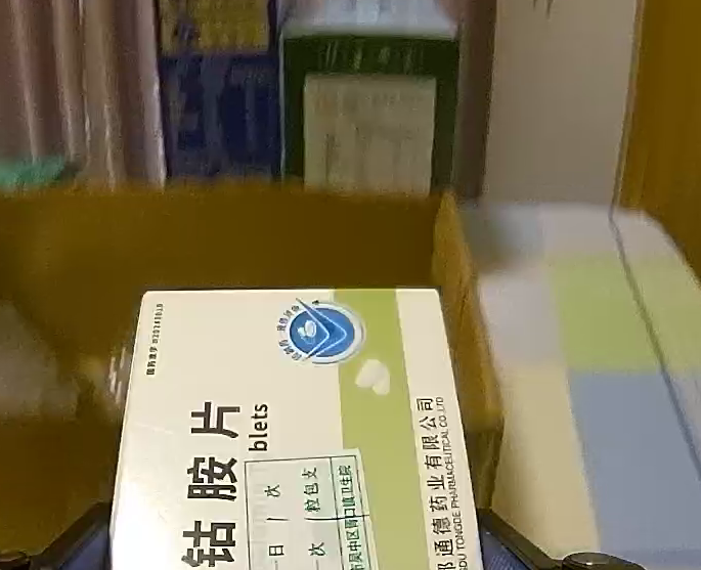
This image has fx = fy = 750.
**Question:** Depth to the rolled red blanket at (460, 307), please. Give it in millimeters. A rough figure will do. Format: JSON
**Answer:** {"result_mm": null}

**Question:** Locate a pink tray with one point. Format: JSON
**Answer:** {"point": null}

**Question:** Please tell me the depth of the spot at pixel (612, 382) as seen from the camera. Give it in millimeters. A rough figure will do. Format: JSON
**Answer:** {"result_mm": 506}

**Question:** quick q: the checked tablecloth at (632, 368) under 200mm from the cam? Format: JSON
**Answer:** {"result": false}

